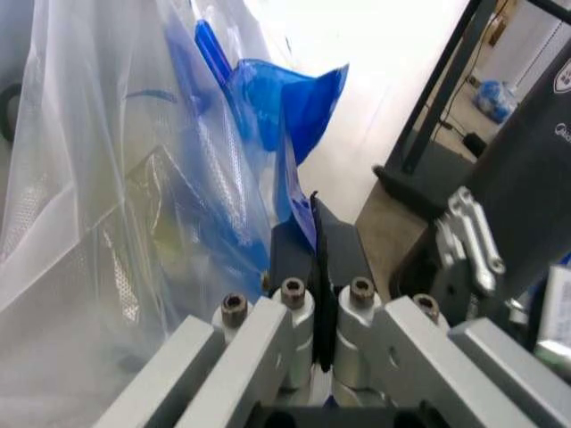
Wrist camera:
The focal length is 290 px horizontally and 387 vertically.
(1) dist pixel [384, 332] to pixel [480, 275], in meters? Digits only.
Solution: 0.167
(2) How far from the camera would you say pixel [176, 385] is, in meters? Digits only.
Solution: 0.063
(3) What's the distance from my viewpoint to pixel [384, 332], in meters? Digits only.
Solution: 0.075
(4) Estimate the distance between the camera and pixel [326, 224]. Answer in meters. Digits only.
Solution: 0.117
